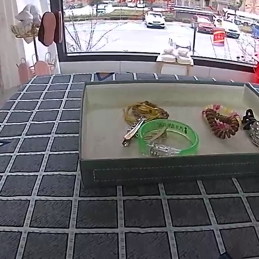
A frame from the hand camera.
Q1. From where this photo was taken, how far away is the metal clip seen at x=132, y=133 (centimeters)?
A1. Around 32.1 cm.

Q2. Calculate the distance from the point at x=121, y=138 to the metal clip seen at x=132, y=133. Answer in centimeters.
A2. Around 1.8 cm.

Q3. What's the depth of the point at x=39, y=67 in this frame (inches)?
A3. Around 69.0 in.

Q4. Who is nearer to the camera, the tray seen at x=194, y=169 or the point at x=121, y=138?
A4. The tray seen at x=194, y=169.

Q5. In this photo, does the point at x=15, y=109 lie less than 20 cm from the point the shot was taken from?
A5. No.

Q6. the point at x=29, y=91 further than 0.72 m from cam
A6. No.

